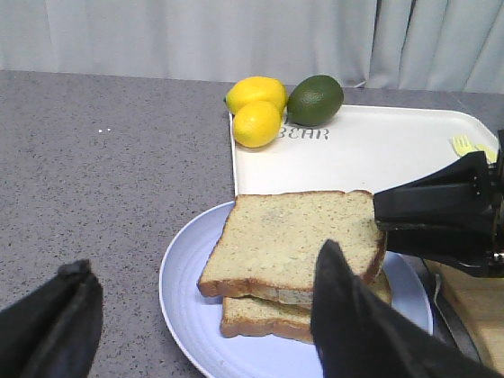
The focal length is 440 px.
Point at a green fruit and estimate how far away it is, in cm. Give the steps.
Pixel: (315, 98)
Opposite edges: (288, 100), (343, 100)
Size in pixels = 343 - 288 = 55 px
Real size ≈ 7.6 cm
Depth = focal length · real size / size in pixels = 440 · 7.6 / 55 = 60.8 cm
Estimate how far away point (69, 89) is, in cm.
69.2
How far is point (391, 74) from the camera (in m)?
0.755
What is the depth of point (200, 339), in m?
0.348
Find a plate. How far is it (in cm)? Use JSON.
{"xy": [225, 352], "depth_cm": 34.8}
